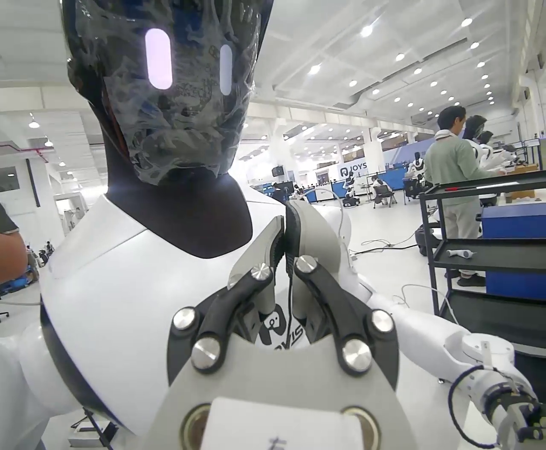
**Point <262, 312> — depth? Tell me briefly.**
The picture puts point <262, 312> at a depth of 8.7 cm.

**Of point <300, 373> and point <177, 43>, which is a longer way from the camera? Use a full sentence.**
Seen from the camera, of point <300, 373> and point <177, 43> the further one is point <177, 43>.

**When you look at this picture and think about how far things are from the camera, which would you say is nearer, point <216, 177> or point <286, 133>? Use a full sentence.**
Weighing point <216, 177> against point <286, 133> for camera distance, the nearer is point <216, 177>.

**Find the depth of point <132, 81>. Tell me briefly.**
Along the camera's viewing axis, point <132, 81> is 12.7 cm out.

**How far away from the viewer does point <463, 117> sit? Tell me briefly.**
The distance between the lens and point <463, 117> is 174.9 cm.

